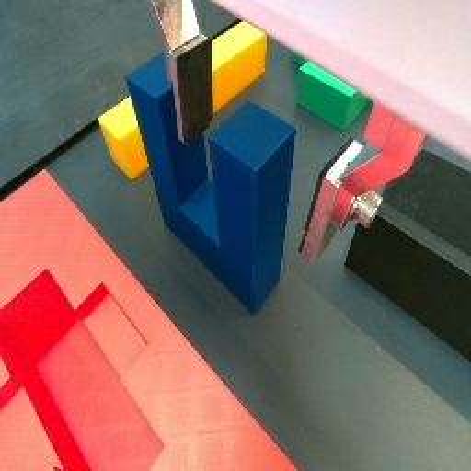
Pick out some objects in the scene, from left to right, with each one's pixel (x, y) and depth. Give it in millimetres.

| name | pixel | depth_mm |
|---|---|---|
| red mat | [87, 352] | 185 |
| yellow block | [118, 126] | 255 |
| blue U-shaped block | [234, 221] | 157 |
| yellow block | [238, 56] | 312 |
| green block | [295, 57] | 361 |
| green block | [321, 92] | 292 |
| black box | [416, 251] | 167 |

